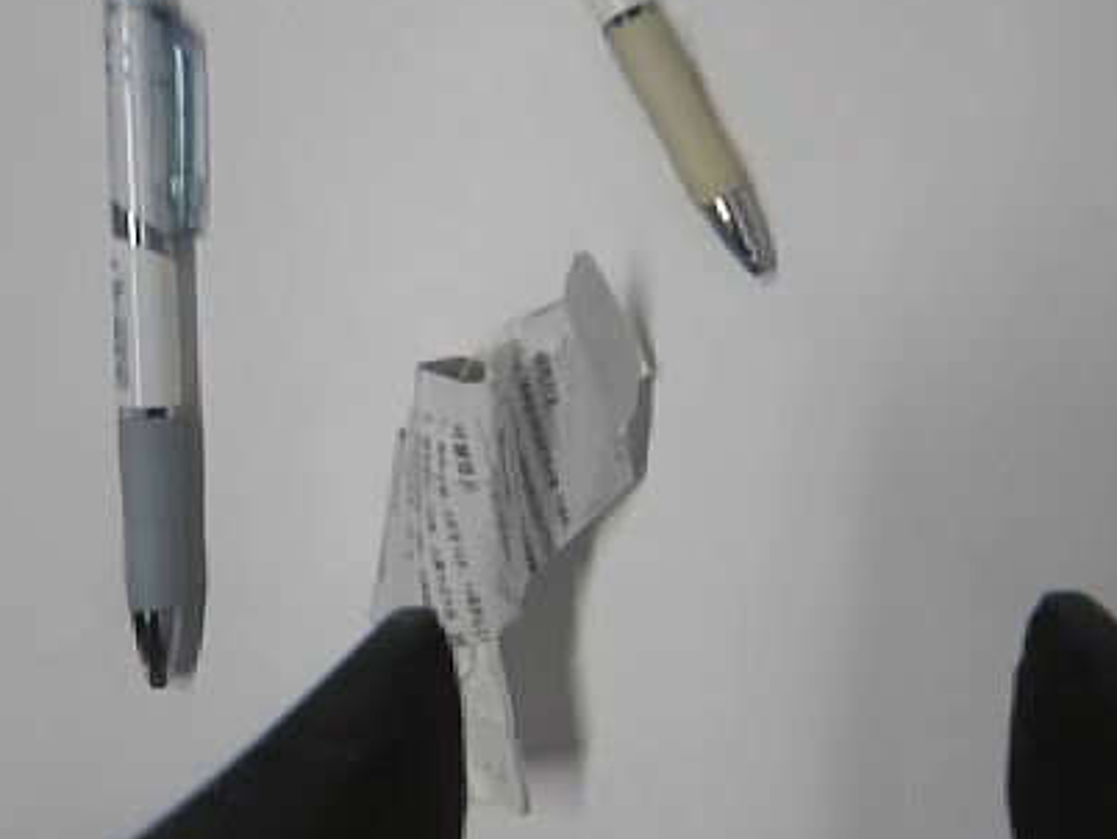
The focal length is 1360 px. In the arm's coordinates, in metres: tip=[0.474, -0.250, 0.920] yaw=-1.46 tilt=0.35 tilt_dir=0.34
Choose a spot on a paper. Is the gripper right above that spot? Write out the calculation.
Paper: pixel (515, 437)
Going straight down, the gripper lands at: (784, 489)
Gap right in the picture ≈ -0.046 m
Gap up in the picture ≈ 0.013 m
Picture right, in the arm's axes = (cos(yaw), sin(yaw)) = (cos(-1.46), sin(-1.46)) = (0.111, -0.994)
Picture up, in the arm's axes = (-sin(yaw), cos(yaw)) = (0.994, 0.111)
Move = gap right × picture right + gap up × picture up = -0.046 × (0.111, -0.994) + 0.013 × (0.994, 0.111) = (0.008, 0.047) m
Target = tip + move = (0.474, -0.250) + (0.008, 0.047) = (0.482, -0.203) m
Distance to move = √(0.008² + 0.047²) = 0.048 m
Lined up (within 0.02 m)? 0.048 ≥ 0.02, so no
